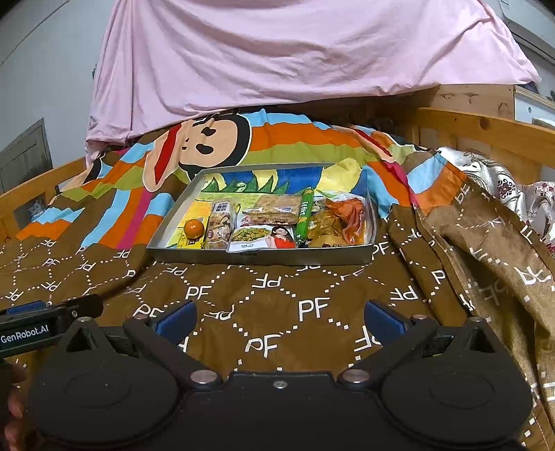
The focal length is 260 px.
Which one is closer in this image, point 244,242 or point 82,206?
point 244,242

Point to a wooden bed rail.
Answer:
(485, 132)

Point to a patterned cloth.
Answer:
(502, 181)

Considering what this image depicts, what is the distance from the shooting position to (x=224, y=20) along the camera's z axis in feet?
1.971

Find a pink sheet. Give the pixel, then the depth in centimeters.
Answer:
(294, 52), 57.6 centimeters

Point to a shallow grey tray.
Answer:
[260, 256]

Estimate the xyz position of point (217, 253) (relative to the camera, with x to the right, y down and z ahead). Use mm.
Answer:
(-88, 19, 356)

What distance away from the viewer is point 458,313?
186 mm

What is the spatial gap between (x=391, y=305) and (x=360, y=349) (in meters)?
0.061

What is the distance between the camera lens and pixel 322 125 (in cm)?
64.7

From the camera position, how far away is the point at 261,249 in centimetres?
33.9

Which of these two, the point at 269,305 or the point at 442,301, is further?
the point at 269,305

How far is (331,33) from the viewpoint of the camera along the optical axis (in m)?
0.519

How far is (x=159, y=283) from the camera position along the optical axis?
1.080ft

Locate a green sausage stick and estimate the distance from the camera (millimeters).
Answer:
(304,215), 386 millimeters

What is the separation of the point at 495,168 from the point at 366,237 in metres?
0.241

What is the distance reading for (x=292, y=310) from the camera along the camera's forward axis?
26.2 centimetres

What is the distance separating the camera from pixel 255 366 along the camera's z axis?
8.00 inches

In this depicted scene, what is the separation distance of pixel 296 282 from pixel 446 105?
0.565m

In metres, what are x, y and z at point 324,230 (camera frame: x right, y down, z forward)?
(0.062, -0.013, 0.365)

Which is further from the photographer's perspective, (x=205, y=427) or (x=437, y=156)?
(x=437, y=156)

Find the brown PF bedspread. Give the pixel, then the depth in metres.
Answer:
(277, 305), 0.270 metres

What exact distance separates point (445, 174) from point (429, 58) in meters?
0.385
